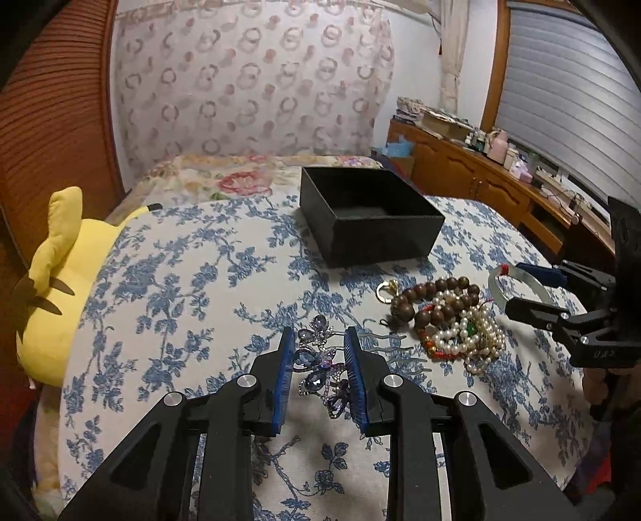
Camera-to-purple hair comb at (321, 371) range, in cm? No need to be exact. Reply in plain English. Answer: Depth: 12 centimetres.
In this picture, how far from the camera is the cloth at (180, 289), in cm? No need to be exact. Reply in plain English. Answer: The depth is 20 centimetres.
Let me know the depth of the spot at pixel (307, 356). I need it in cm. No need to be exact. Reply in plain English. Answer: Its depth is about 13 centimetres.
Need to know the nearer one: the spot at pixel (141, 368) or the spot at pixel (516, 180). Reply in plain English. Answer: The spot at pixel (141, 368).
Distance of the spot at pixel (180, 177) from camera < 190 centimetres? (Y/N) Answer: Y
